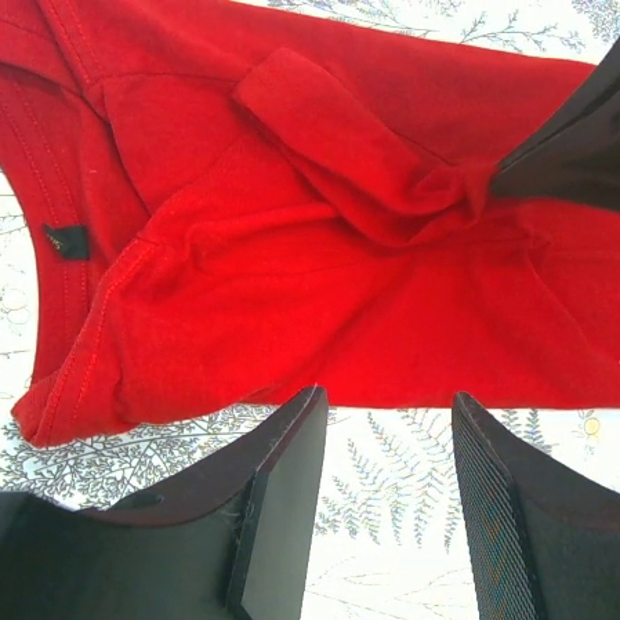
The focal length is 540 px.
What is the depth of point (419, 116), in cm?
31.1
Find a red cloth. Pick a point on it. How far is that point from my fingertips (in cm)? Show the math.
Where the fingertips would meet: pixel (384, 402), depth: about 14.9 cm
Red cloth: pixel (272, 173), depth: about 26.8 cm
Ahead = object depth - fingertip depth = 26.8 - 14.9 = 11.9 cm
Right of the fingertips: about -5.7 cm
Down from the fingertips: about -9.9 cm
Straight-line distance = sqrt(ahead^2 + right^2 + down^2) = sqrt(11.9^2 + (-5.7)^2 + (-9.9)^2) = 16.5 cm
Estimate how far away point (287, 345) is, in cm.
25.9
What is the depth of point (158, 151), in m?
0.258
